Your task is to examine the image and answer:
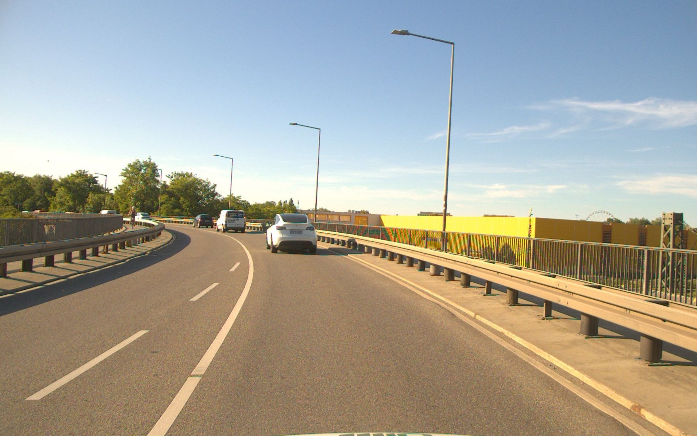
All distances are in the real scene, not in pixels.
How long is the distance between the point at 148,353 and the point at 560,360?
4.43 meters

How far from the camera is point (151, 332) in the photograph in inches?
300

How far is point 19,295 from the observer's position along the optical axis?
11.1m

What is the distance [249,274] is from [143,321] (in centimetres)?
698

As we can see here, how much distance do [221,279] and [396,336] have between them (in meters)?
7.75

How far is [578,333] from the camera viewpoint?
7.23 metres

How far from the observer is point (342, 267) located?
18115 millimetres

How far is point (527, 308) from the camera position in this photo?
9.25m

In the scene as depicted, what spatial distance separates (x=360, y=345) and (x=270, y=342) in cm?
109

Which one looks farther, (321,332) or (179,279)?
(179,279)

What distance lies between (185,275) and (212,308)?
5.96 m

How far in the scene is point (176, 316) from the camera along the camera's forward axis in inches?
346

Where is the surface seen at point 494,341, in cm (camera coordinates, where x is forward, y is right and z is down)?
(723, 180, 145)

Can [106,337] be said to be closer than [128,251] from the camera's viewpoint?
Yes

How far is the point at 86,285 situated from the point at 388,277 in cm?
709

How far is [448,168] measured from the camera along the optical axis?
2424 centimetres

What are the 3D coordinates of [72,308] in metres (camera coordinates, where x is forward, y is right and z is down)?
(9.74, -4.53, 1.41)

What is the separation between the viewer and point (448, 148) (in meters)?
24.3

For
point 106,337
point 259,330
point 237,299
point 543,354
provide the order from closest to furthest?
point 543,354, point 106,337, point 259,330, point 237,299

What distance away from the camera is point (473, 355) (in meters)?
6.58

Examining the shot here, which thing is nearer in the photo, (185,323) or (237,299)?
(185,323)

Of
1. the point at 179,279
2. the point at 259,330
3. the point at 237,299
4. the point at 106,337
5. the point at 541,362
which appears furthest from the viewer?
the point at 179,279

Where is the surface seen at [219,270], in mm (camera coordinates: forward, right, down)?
(16842, -3664, 1410)
